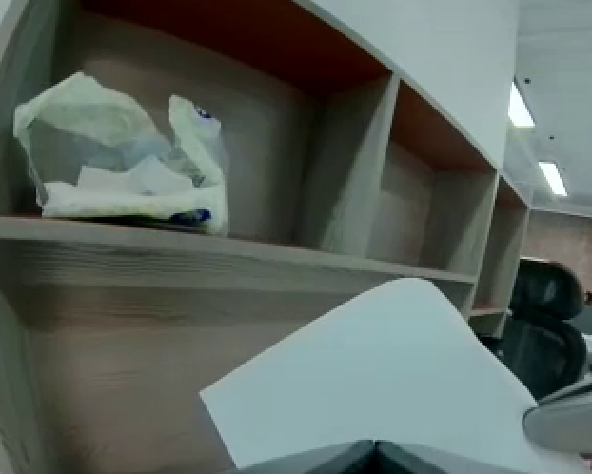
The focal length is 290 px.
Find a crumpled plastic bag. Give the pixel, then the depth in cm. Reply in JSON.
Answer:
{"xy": [124, 157], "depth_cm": 19.7}

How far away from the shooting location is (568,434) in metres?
0.079

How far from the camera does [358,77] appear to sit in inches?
12.42

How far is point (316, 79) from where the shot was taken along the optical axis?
13.58 inches

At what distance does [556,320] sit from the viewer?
1.659 feet

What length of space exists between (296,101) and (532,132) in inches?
143.79

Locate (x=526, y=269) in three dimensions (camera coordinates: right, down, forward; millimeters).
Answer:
(625, 62, 625)

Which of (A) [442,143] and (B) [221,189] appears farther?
(A) [442,143]

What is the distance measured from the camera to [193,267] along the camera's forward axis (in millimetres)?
320

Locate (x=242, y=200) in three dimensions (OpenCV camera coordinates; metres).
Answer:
(-0.064, -0.044, 0.363)

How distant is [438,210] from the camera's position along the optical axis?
1.769ft

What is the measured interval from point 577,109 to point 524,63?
80.6cm

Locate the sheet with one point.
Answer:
(366,379)

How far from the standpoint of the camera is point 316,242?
0.347 metres

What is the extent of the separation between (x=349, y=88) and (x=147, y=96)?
22.2 cm

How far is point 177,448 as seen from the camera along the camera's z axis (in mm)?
321

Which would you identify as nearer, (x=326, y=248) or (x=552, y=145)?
(x=326, y=248)

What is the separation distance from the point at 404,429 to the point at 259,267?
261mm

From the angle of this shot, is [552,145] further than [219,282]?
Yes
